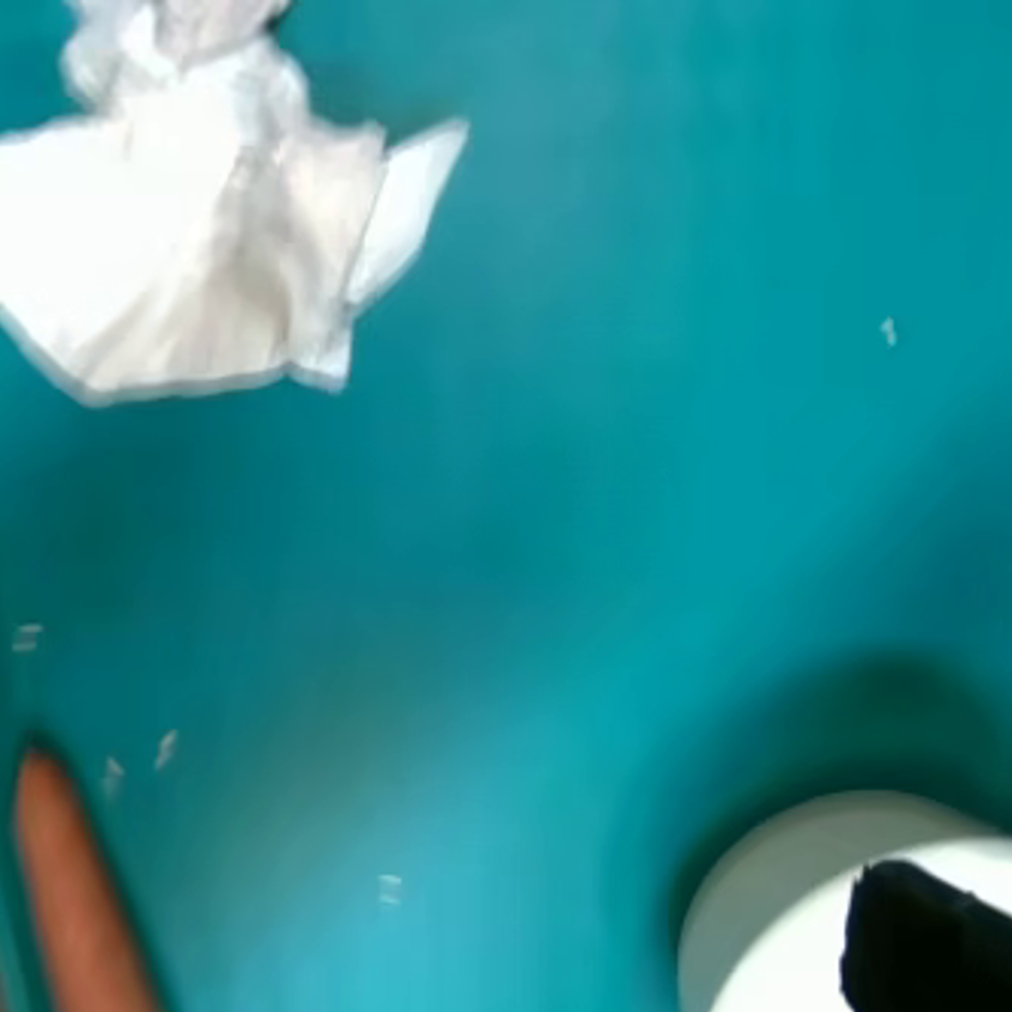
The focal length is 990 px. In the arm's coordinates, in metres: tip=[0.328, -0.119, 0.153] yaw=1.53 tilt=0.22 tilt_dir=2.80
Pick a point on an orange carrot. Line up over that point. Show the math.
Orange carrot: pixel (89, 949)
Going straight down, the gripper lands at: (335, 530)
Error right in the image ≈ -0.065 m
Error up in the image ≈ -0.110 m
Image right, in the arm's axes = (cos(yaw), sin(yaw)) = (cos(1.53), sin(1.53)) = (0.041, 0.999)
Image up, in the arm's axes = (-sin(yaw), cos(yaw)) = (-0.999, 0.041)
Move = error right * image right + error up * image up = -0.065 * (0.041, 0.999) + (-0.110) * (-0.999, 0.041) = (0.107, -0.069) m
New position = tip + move = (0.328, -0.119) + (0.107, -0.069) = (0.435, -0.188) m
Distance to move = sqrt(0.107^2 + (-0.069)^2) = 0.127 m
Lined up before moving (within 0.02 m)? 0.127 >= 0.02, so no
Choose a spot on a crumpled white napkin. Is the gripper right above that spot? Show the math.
Crumpled white napkin: pixel (177, 235)
Going straight down, the gripper lands at: (335, 530)
Error right in the image ≈ -0.033 m
Error up in the image ≈ 0.069 m
Image right, in the arm's axes = (cos(yaw), sin(yaw)) = (cos(1.53), sin(1.53)) = (0.041, 0.999)
Image up, in the arm's axes = (-sin(yaw), cos(yaw)) = (-0.999, 0.041)
Move = error right * image right + error up * image up = -0.033 * (0.041, 0.999) + 0.069 * (-0.999, 0.041) = (-0.070, -0.030) m
New position = tip + move = (0.328, -0.119) + (-0.070, -0.030) = (0.258, -0.149) m
Distance to move = sqrt((-0.070)^2 + (-0.030)^2) = 0.076 m
Lined up (within 0.02 m)? 0.076 >= 0.02, so no
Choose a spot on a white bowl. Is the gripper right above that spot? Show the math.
White bowl: pixel (788, 980)
Going straight down, the gripper lands at: (335, 530)
Error right in the image ≈ 0.108 m
Error up in the image ≈ -0.102 m
Image right, in the arm's axes = (cos(yaw), sin(yaw)) = (cos(1.53), sin(1.53)) = (0.041, 0.999)
Image up, in the arm's axes = (-sin(yaw), cos(yaw)) = (-0.999, 0.041)
Move = error right * image right + error up * image up = 0.108 * (0.041, 0.999) + (-0.102) * (-0.999, 0.041) = (0.106, 0.104) m
New position = tip + move = (0.328, -0.119) + (0.106, 0.104) = (0.434, -0.015) m
Distance to move = sqrt(0.106^2 + 0.104^2) = 0.148 m
Lined up (within 0.02 m)? 0.148 >= 0.02, so no
